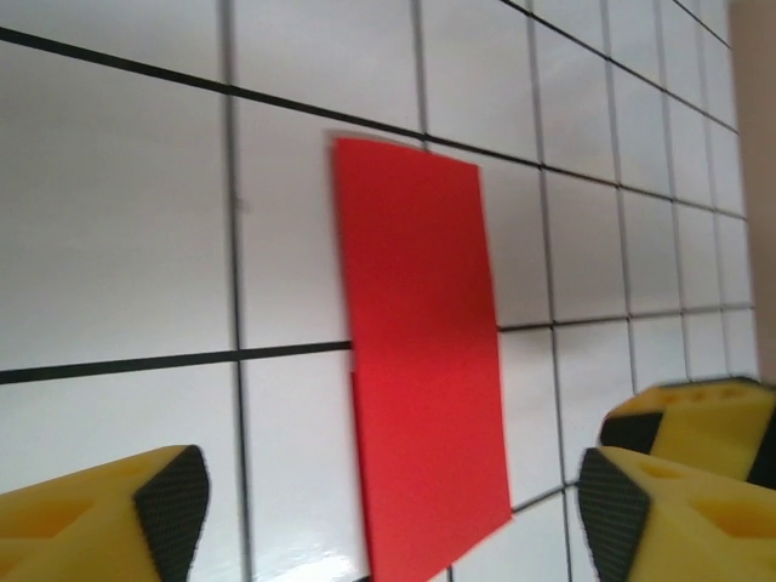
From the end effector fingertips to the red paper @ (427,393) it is 0.14m.
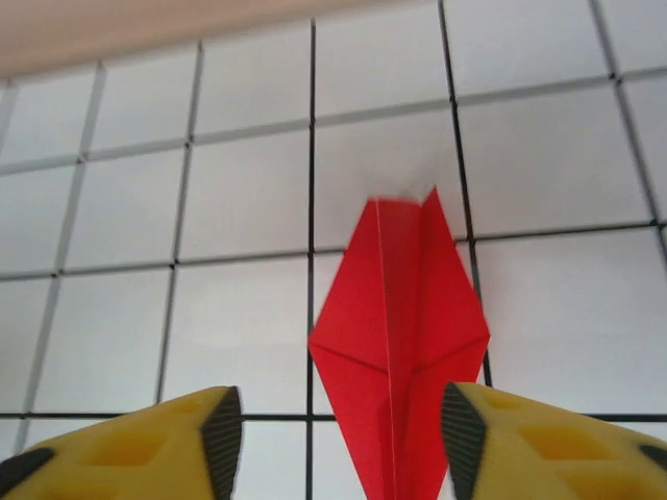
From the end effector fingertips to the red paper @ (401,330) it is 0.14m.
